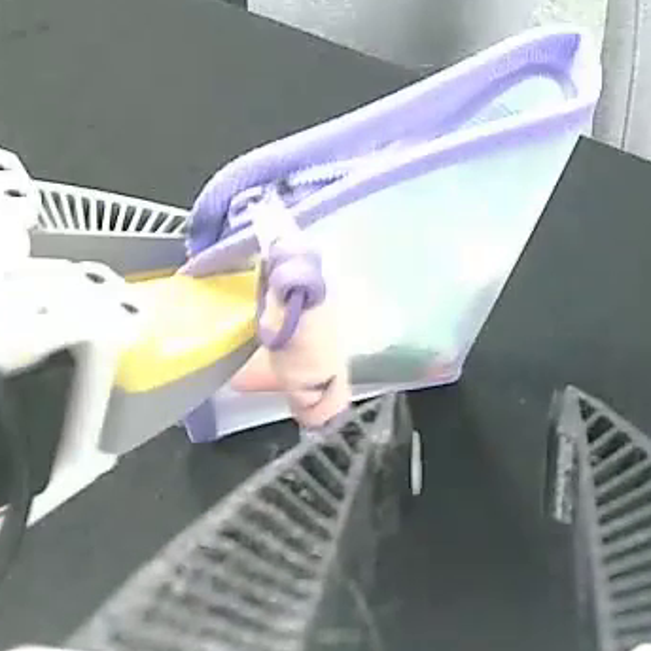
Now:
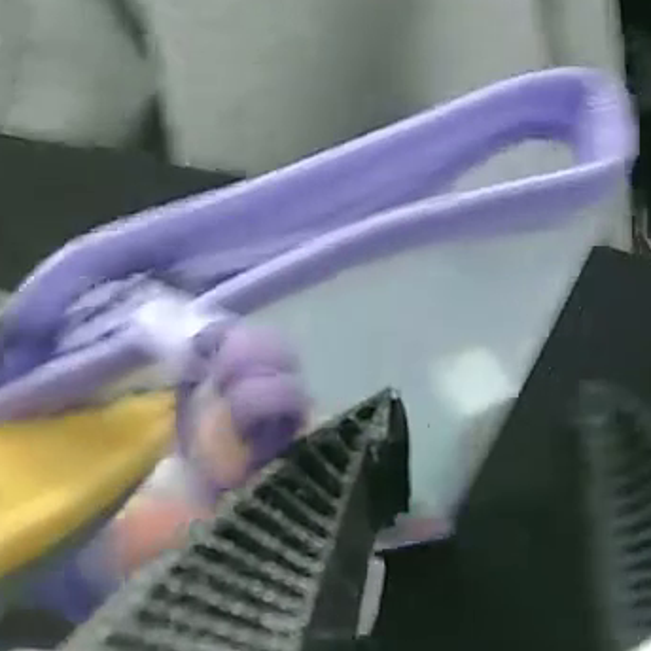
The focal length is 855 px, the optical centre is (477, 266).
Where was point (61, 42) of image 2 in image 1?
out of view
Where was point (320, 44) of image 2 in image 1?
out of view
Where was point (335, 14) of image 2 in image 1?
out of view
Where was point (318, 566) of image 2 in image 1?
on the gripper
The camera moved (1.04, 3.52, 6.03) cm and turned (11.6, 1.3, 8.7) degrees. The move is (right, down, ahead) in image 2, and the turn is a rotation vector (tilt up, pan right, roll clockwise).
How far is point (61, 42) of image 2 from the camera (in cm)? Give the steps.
Match in image 1: out of view, so can't triangulate
Depth by eye ~ 60.0 cm
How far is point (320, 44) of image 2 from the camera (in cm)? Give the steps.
Match in image 1: out of view, so can't triangulate
Depth by eye ~ 59.9 cm
